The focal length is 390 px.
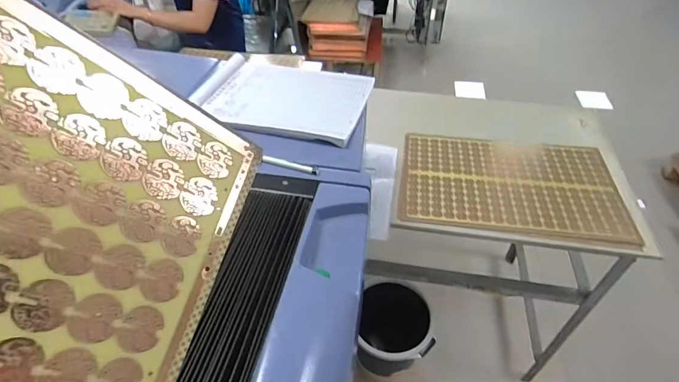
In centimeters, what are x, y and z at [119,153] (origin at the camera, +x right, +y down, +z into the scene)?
(-11.6, -2.0, 20.8)

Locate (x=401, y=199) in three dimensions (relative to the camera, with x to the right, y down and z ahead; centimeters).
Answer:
(13.7, 1.9, 84.9)

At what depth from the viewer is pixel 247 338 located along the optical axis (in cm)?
41.1

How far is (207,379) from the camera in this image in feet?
1.238

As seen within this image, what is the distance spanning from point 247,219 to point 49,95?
13.37 inches

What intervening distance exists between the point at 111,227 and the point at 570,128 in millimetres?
1121

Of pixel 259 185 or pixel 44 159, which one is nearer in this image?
pixel 44 159

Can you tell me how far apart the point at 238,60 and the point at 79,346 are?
721mm

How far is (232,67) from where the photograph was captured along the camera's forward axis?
79.9 centimetres

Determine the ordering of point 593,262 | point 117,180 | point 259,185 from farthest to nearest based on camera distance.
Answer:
point 593,262 → point 259,185 → point 117,180

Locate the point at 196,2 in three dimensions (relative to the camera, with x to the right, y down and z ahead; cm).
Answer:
(-54.4, -72.0, 149.3)

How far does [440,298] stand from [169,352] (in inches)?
57.43

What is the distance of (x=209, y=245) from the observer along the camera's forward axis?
0.766 feet

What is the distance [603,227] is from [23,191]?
919mm

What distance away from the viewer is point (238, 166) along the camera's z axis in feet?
0.831

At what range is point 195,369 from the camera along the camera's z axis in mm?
381

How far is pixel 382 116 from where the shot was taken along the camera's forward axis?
102.4cm

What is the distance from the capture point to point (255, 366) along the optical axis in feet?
1.287

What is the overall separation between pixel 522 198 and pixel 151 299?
2.667 ft

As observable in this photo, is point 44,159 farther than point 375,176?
No

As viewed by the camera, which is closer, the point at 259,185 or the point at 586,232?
the point at 259,185

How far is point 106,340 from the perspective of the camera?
191 mm

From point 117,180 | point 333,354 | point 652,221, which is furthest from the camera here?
point 652,221
